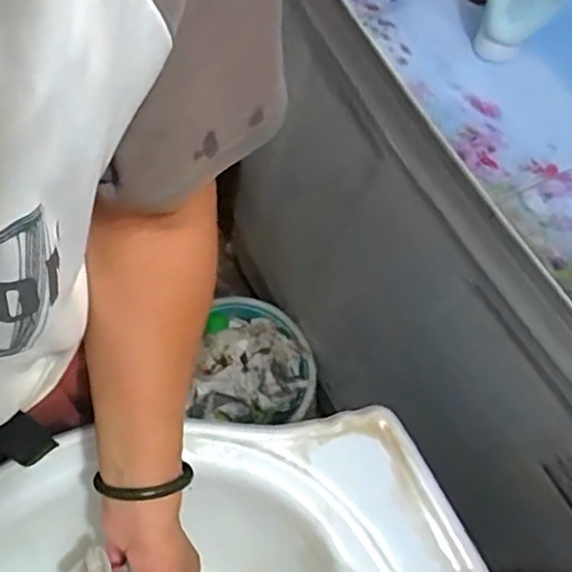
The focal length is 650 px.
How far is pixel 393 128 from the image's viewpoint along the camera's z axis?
2.201 ft

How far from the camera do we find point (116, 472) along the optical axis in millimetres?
435

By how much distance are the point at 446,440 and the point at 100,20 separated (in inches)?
29.70

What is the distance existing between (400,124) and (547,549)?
490 mm

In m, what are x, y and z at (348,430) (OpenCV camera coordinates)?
(0.049, 0.131, 0.617)

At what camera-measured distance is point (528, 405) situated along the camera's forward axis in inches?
27.18

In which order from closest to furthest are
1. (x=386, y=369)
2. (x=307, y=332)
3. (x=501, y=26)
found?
(x=501, y=26)
(x=386, y=369)
(x=307, y=332)

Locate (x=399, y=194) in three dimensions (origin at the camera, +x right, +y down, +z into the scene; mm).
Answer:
(107, -95, 717)

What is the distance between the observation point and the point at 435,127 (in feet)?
1.959

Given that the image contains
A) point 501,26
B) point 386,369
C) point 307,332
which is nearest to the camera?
point 501,26

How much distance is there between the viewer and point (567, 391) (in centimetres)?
62.3

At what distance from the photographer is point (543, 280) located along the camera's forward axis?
0.568 meters

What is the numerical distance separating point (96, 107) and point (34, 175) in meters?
0.039

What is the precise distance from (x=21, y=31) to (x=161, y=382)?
0.266m

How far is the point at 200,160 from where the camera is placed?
13.77 inches

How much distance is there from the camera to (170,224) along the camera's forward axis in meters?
0.380

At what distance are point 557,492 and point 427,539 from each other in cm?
19.8

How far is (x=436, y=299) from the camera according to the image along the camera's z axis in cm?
75.0

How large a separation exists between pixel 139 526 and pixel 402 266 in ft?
1.479

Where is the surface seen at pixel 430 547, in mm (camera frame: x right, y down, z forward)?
(113, 221, 586)

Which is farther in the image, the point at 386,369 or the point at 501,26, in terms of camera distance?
the point at 386,369

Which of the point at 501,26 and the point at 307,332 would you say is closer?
the point at 501,26
